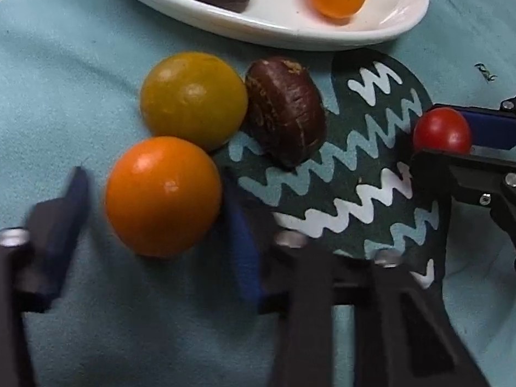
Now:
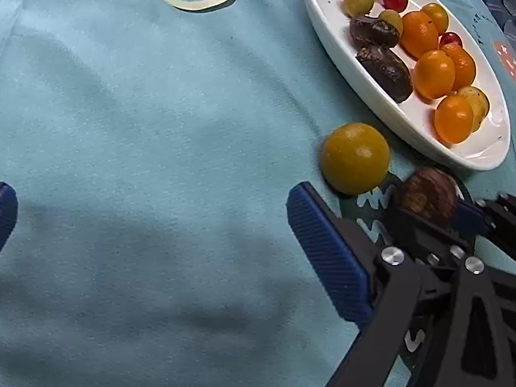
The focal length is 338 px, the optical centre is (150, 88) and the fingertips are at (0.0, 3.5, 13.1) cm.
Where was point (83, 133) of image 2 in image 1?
out of view
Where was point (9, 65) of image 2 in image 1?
out of view
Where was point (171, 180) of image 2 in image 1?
out of view
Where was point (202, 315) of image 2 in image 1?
[61, 379]
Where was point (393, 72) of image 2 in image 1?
out of view
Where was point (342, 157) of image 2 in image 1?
[160, 109]
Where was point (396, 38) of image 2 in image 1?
out of view
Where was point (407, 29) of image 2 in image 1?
out of view
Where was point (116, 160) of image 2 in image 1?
out of view
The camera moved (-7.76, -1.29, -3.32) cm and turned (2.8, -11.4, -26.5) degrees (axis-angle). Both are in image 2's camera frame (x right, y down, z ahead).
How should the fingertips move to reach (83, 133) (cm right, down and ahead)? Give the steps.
In image 1: out of view, so can't triangulate
Depth by eye ≈ 15.9 cm
Right of the camera ≈ -3.3 cm
Down from the camera ≈ 2.2 cm
From the fingertips = (right, down, depth) - fingertips = (-3.3, 2.2, 15.9) - (0.0, 3.5, 13.1) = (-3.3, -1.3, 2.8) cm
Between the fingers? no
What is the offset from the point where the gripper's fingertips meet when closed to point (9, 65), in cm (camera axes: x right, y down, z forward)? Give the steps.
In image 1: out of view, so can't triangulate
Depth by eye ≈ 17.6 cm
Right of the camera ≈ -7.9 cm
Down from the camera ≈ -1.3 cm
From the fingertips = (right, down, depth) - fingertips = (-7.9, -1.3, 17.6) - (0.0, 3.5, 13.1) = (-7.9, -4.8, 4.5) cm
Between the fingers? no
